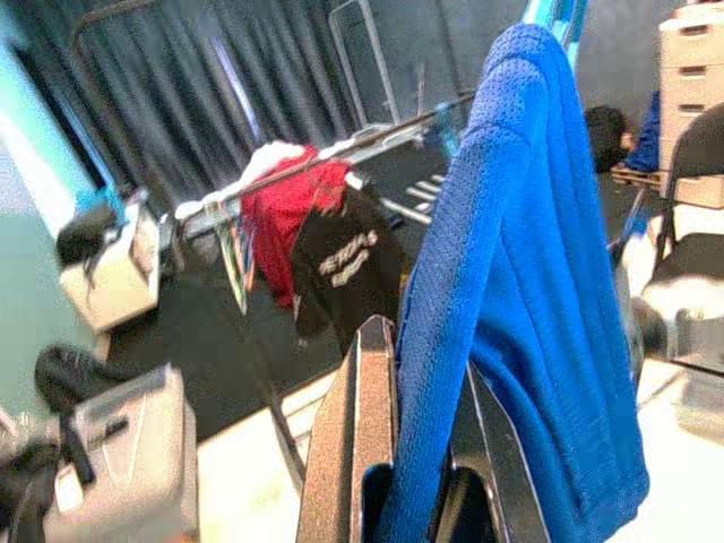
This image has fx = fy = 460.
<question>Is the spot at (x=104, y=457) in excess of 1700 millimetres from the lens?
1. No
2. Yes</question>
<answer>1. No</answer>
<question>Which is nearer to us in this shot, the spot at (x=423, y=506) or the spot at (x=488, y=369)?
1. the spot at (x=423, y=506)
2. the spot at (x=488, y=369)</question>
<answer>1. the spot at (x=423, y=506)</answer>
<question>what is distance between the spot at (x=448, y=381) and the spot at (x=488, y=369)
1. 22 millimetres
2. 11 millimetres
3. 91 millimetres
4. 45 millimetres</question>
<answer>4. 45 millimetres</answer>
